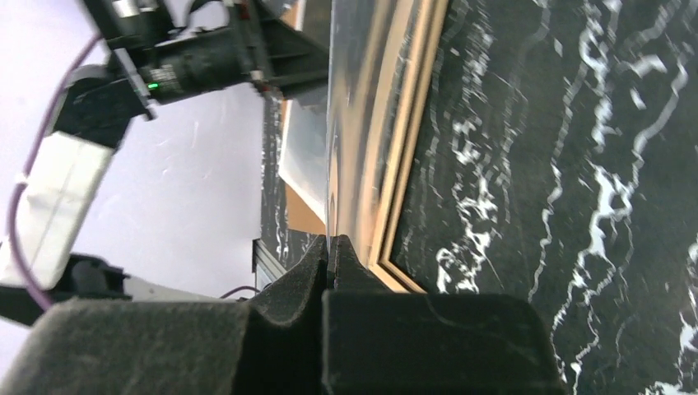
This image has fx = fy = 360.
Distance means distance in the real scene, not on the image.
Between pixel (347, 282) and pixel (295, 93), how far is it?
36.0 centimetres
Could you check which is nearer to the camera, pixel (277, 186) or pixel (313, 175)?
Pixel (313, 175)
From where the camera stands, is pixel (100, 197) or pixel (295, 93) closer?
Pixel (295, 93)
